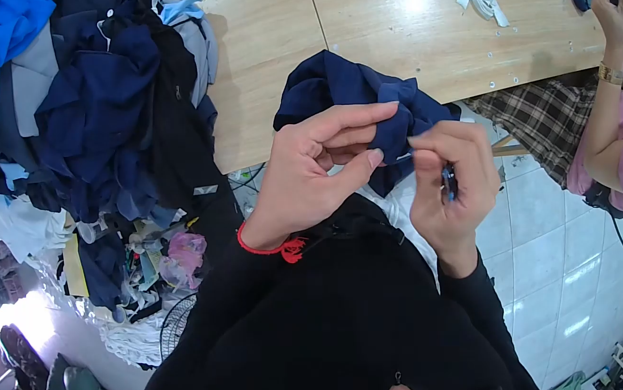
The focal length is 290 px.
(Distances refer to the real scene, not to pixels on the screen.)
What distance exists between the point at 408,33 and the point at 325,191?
0.390 m

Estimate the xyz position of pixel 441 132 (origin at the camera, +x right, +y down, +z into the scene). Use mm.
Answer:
(109, -51, 224)

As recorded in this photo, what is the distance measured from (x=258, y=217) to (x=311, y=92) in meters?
0.264

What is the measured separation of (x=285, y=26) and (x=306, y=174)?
38.0 cm

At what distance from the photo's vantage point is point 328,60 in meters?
0.400

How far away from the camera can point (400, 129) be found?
0.787 feet

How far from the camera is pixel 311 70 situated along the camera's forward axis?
42.6cm

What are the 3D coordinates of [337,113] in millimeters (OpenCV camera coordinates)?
(20, -64, 223)

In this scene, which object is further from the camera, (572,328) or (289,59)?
(572,328)

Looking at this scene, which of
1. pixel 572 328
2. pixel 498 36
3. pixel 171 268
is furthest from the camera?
pixel 572 328

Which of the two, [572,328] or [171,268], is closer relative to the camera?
[171,268]

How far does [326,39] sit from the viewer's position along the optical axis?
0.473 metres

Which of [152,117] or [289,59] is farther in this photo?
[289,59]

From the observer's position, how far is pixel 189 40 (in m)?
0.437

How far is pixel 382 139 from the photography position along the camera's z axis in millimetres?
245

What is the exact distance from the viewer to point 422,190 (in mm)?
236

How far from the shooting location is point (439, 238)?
0.840ft

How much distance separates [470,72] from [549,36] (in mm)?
241

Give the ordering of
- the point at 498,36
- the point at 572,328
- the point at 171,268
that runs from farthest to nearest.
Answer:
the point at 572,328 → the point at 171,268 → the point at 498,36

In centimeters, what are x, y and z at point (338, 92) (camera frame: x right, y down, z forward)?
(3.8, -14.6, 39.8)

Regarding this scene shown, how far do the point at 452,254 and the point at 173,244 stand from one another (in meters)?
0.952

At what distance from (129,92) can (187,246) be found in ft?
2.219

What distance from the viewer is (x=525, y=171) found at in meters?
1.230
